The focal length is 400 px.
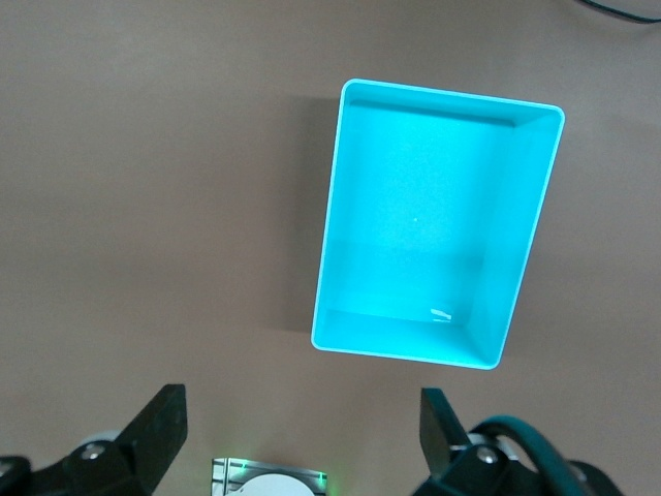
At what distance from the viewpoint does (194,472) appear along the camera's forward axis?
0.691 meters

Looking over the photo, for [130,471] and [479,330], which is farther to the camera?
[479,330]

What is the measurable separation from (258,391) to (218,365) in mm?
77

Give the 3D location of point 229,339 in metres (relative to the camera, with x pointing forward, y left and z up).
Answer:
(0.617, 0.160, -0.139)

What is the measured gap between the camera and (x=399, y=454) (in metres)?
0.671

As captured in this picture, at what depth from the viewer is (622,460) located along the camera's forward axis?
0.664m

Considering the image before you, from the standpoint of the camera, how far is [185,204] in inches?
22.07

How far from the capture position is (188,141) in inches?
21.15

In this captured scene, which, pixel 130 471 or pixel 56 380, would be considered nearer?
pixel 130 471

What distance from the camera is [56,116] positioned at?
53.2cm

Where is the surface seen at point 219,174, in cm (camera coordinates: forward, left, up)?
(54.8, 15.6, 10.4)

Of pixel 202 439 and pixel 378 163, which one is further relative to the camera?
pixel 202 439

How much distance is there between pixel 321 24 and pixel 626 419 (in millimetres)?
755

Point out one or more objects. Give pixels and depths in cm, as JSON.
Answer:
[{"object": "blue box", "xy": [435, 222], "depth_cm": 56.1}]

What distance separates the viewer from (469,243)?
56.7 centimetres

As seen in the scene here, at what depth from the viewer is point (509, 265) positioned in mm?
499

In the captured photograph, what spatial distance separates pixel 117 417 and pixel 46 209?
356 mm

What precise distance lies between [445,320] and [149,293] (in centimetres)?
44.8
